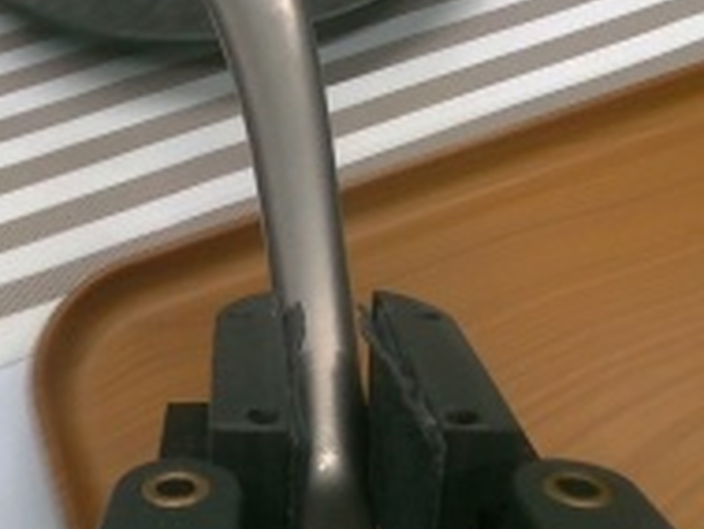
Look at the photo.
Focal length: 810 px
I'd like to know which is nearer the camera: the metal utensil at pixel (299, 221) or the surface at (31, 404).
The metal utensil at pixel (299, 221).
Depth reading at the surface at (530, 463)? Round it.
Approx. 0.08 m.
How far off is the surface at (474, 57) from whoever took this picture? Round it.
Approx. 0.28 m.
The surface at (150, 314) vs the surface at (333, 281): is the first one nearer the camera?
No.
